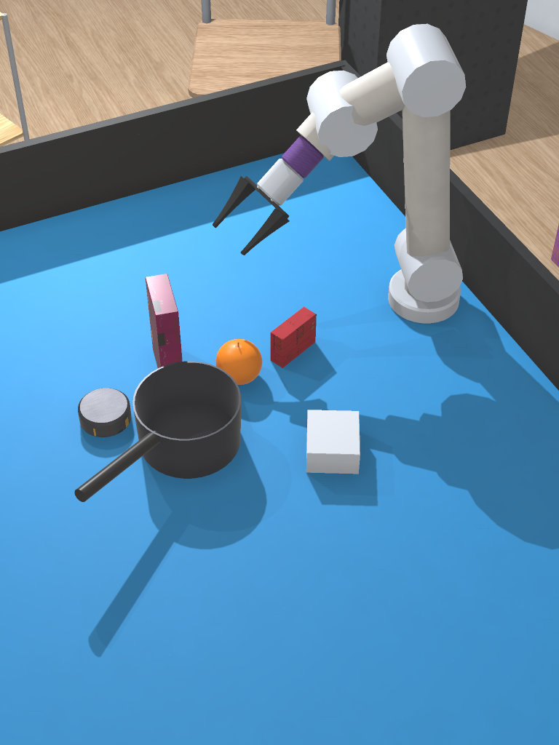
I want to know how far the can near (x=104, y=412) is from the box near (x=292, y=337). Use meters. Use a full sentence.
The vector from the can near (x=104, y=412) to the box near (x=292, y=337) has a length of 0.34 m.

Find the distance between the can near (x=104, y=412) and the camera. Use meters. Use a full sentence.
The can near (x=104, y=412) sits 1.89 m from the camera.

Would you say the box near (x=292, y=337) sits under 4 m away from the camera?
Yes.

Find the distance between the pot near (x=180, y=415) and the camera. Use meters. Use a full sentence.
Looking through the camera, the pot near (x=180, y=415) is about 1.92 m away.

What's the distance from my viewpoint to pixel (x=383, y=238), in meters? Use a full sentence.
Along the camera's viewing axis, pixel (x=383, y=238) is 2.25 m out.

